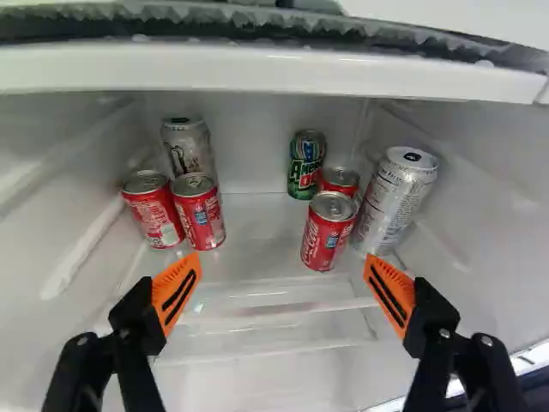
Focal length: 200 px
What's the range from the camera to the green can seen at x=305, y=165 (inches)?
about 14.2 in

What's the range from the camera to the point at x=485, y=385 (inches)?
about 3.2 in

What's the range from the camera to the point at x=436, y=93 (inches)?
about 4.3 in

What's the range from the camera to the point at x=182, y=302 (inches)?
about 5.8 in

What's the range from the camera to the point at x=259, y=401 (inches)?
about 17.8 in

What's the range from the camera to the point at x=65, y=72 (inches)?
about 3.4 in

